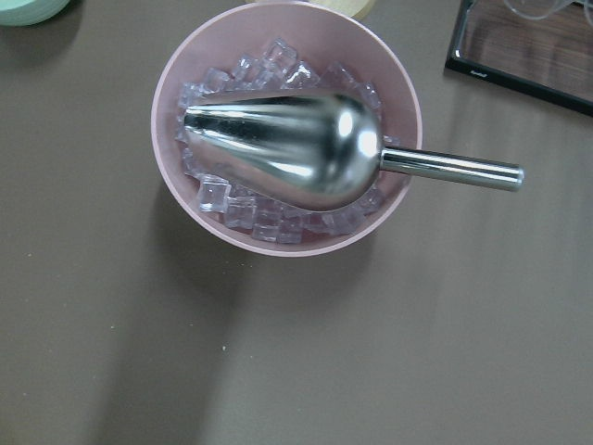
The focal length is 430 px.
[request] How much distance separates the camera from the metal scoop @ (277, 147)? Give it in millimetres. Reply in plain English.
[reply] Measured from the camera, the metal scoop @ (277, 147) is 303mm away.
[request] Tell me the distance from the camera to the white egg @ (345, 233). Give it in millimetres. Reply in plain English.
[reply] I don't see the white egg anywhere in the frame.
